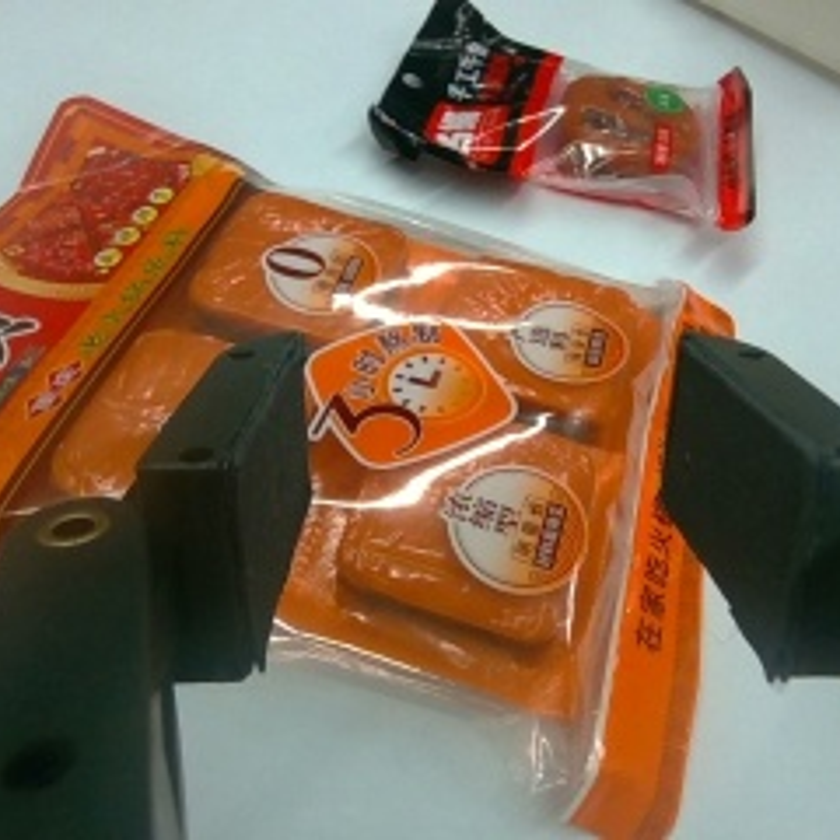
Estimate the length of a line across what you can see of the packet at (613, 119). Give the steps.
Real size ~ 15.2 cm
Edges: (396, 70), (751, 150)
Size in pixels = sqrt((751 - 396)**2 + (150 - 70)**2) = 364 px
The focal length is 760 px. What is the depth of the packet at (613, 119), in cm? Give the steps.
Depth = focal length * real size / size in pixels = 760 * 15.2 / 364 = 31.7 cm
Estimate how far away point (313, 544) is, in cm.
19.0
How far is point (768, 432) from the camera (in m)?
0.09
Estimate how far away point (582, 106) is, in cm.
31.1
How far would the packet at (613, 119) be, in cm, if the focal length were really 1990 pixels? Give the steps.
Depth = focal length * real size / size in pixels = 1990 * 15.2 / 364 = 83.1 cm
